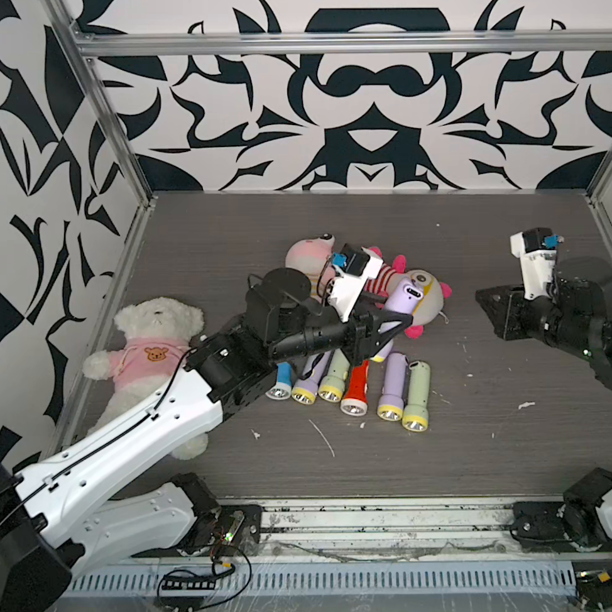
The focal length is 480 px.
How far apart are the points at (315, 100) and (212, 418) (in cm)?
75.5
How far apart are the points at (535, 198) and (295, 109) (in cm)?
66.2
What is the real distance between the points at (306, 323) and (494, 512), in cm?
48.8
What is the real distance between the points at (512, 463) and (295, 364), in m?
0.47
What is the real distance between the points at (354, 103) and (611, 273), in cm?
71.6
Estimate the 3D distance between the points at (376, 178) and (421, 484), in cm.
72.7
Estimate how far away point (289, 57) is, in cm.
98.5
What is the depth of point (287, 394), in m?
0.88
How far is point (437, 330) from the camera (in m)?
0.97
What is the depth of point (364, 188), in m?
1.26
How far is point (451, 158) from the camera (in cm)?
119.5
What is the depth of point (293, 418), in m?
0.87
